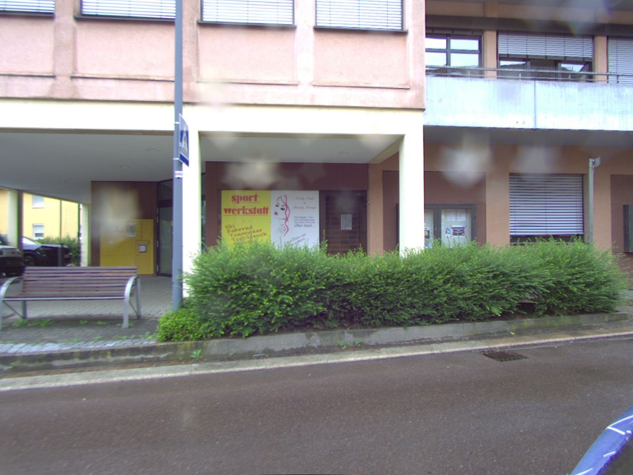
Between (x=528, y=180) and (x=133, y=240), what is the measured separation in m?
11.5

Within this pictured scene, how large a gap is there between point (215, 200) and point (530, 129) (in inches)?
292

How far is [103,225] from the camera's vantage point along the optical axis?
12.1 meters

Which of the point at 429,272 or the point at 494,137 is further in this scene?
the point at 494,137

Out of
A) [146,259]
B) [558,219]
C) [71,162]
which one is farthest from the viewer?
[146,259]

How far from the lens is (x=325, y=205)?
10.6 metres

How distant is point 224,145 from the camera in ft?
26.1

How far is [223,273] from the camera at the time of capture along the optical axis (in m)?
5.06

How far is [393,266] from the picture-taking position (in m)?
5.78

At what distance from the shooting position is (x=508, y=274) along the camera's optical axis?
6323mm

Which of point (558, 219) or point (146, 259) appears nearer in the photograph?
point (558, 219)

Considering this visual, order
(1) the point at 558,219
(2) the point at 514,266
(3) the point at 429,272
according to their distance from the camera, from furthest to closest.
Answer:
(1) the point at 558,219 → (2) the point at 514,266 → (3) the point at 429,272

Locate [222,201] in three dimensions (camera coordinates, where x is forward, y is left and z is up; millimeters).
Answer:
(9373, 2272, 841)

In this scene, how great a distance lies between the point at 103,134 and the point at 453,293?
6.53m

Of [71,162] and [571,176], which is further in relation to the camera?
[571,176]

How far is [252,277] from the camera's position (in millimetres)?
5163

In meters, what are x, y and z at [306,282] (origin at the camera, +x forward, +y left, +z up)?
(5.27, 0.13, -0.59)

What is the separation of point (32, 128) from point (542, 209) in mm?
11471

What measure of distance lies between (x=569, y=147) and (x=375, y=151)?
5467 millimetres

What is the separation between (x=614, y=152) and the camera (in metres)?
10.5

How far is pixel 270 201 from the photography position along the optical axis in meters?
9.56

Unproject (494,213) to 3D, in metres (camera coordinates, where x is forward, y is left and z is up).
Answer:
(10.11, -4.52, 0.58)

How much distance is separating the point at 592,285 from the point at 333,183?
18.0 feet
